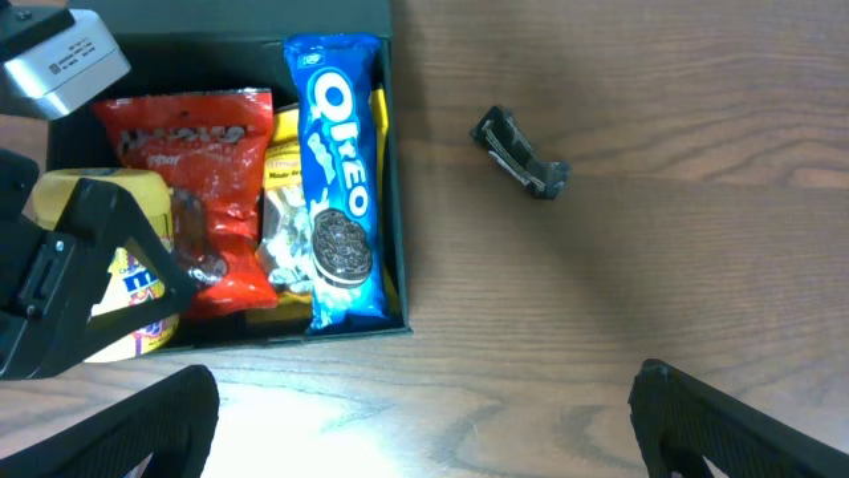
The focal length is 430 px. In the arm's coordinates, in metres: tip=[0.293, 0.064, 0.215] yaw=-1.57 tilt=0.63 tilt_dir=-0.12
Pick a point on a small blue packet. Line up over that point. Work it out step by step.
Small blue packet: pixel (328, 59)
Spot straight below the gripper: (394, 343)
Gap right in the picture ~ -0.043 m
Gap up in the picture ~ 0.164 m
Picture right, in the arm's axes = (cos(yaw), sin(yaw)) = (cos(-1.57), sin(-1.57)) = (0.001, -1.000)
Picture up, in the arm's axes = (-sin(yaw), cos(yaw)) = (1.000, 0.001)
Move = gap right * picture right + gap up * picture up = -0.043 * (0.001, -1.000) + 0.164 * (1.000, 0.001) = (0.164, 0.043) m
Goal = tip + move = (0.293, 0.064) + (0.164, 0.043) = (0.457, 0.107) m
Distance to move = sqrt(0.164**2 + 0.043**2) = 0.170 m
Lined up before the move (within 0.02 m)? 0.170 >= 0.02, so no
